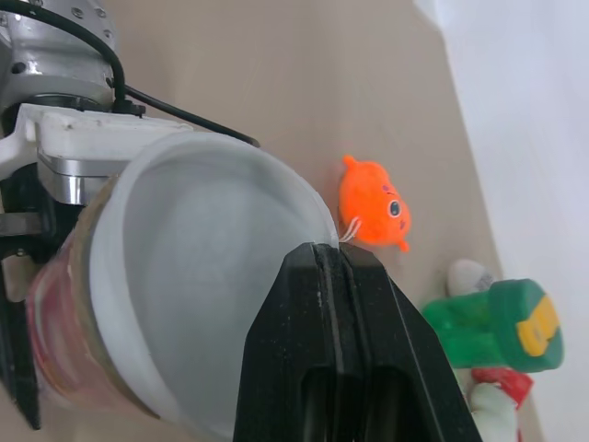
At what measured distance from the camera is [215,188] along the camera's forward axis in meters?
0.100

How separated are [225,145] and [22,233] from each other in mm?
111

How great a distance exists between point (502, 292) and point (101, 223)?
34.7 centimetres

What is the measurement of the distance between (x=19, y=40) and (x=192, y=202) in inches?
5.31

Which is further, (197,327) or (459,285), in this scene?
(459,285)

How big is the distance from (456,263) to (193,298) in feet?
1.351

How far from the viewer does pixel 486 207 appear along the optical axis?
0.599 m

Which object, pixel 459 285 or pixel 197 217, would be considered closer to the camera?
pixel 197 217

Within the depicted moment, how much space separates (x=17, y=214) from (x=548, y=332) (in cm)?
38.1

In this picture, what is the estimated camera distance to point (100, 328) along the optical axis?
0.068 meters

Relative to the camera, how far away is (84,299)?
0.229ft

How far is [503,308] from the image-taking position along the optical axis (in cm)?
31.4

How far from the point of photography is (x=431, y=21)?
730mm

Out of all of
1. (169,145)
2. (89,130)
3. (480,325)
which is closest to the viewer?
(169,145)

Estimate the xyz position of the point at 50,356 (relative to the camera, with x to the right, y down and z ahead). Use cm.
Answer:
(-8.6, 4.7, 12.4)

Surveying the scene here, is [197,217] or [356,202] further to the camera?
[356,202]

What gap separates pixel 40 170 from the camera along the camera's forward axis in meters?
0.130

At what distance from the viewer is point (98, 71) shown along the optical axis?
0.178m

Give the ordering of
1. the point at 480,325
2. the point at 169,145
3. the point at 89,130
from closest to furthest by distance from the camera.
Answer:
the point at 169,145 → the point at 89,130 → the point at 480,325

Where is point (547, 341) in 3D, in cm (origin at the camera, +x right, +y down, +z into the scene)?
(21.2, 10.0, 30.1)

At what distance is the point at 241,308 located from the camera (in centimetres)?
10.3

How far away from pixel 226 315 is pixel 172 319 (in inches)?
0.59

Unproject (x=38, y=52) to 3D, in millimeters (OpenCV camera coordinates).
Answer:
(-117, -78, 162)
